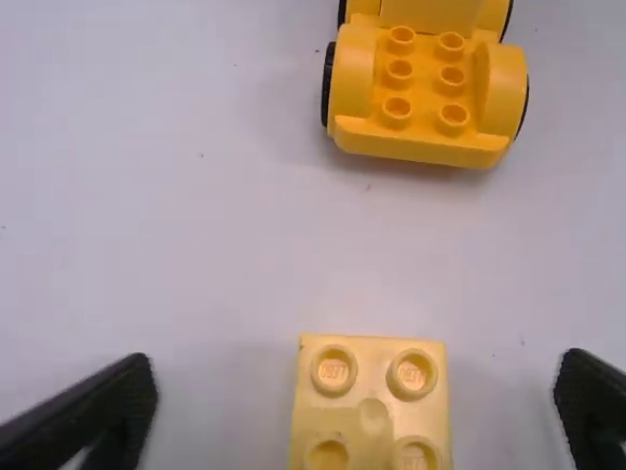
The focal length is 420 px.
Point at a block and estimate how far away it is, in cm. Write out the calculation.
Pixel: (370, 413)
Opposite edges: (295, 406), (447, 406)
Size in the image = 447 - 295 = 152 px
Physical size ~ 3.1 cm
Depth = focal length * physical size / size in the image = 420 * 3.1 / 152 = 8.6 cm
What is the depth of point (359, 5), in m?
0.14
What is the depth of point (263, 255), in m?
0.12
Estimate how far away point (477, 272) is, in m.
0.12
